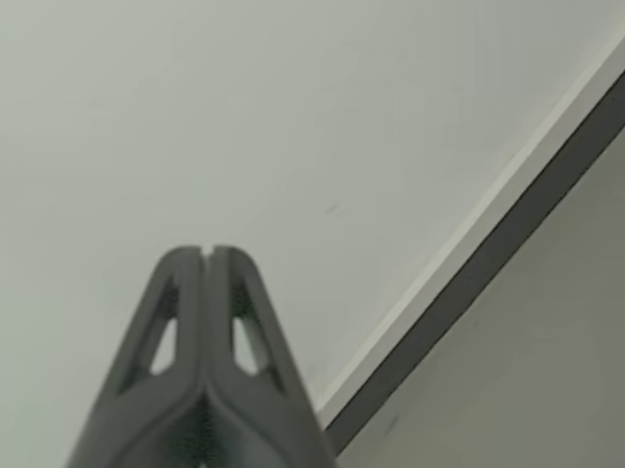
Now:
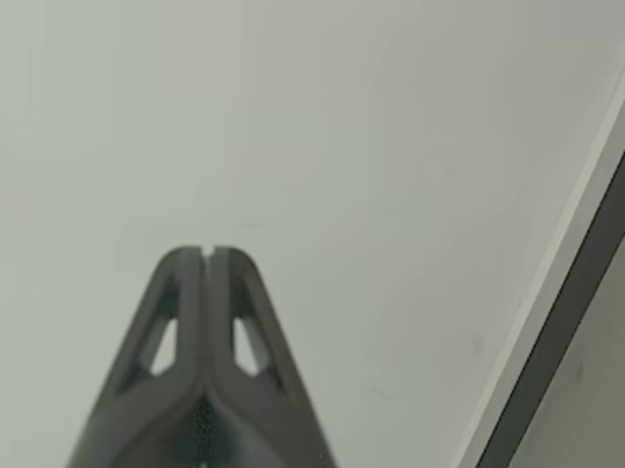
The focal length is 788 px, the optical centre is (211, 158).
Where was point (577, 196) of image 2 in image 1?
[439, 258]
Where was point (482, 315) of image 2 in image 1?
[321, 346]
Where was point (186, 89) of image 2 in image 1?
[108, 51]
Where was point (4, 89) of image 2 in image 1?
out of view
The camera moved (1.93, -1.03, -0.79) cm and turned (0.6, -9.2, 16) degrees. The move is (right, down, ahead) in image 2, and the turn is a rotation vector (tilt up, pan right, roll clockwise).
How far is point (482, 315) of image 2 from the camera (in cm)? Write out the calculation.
Same point in image 1: (321, 346)
Lens distortion: small
Without the rotation = (321, 346) rotated by (-0.6, 9.2, -16) degrees = (505, 305)
Disparity in x = 505 - 482 = 23 px
Pixels from centre = 505 - 211 = 294 px
Depth = (focal length × move right - pixels from centre × move ahead) / disparity = (788 × 1.93 - 294 × (-0.79)) / 23 = (1520.84 - (-232.26)) / 23 = 1753.1 / 23 = 76.2 cm
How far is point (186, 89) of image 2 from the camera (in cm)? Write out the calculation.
Same point in image 1: (108, 51)
Lens distortion: small
Without the rotation = (108, 51) rotated by (-0.6, 9.2, -16) degrees = (210, 75)
Disparity in x = 210 - 186 = 24 px
Pixels from centre = 210 - 211 = -1 px
Depth = (focal length × move right - pixels from centre × move ahead) / disparity = (788 × 1.93 - (-1) × (-0.79)) / 24 = (1520.84 - 0.79) / 24 = 1520.05 / 24 = 63.3 cm
